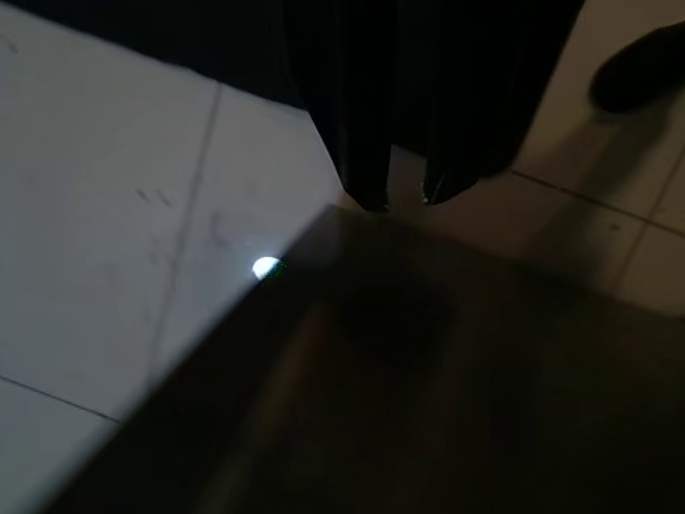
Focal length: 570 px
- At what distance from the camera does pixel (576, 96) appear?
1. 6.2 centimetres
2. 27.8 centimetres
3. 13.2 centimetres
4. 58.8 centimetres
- 4
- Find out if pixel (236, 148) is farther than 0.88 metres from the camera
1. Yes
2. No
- 2
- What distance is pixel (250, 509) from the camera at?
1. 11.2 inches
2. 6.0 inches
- 2
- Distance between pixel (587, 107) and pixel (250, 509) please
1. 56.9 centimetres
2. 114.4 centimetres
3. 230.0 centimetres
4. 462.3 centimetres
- 1
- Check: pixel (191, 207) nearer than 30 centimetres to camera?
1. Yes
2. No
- 2
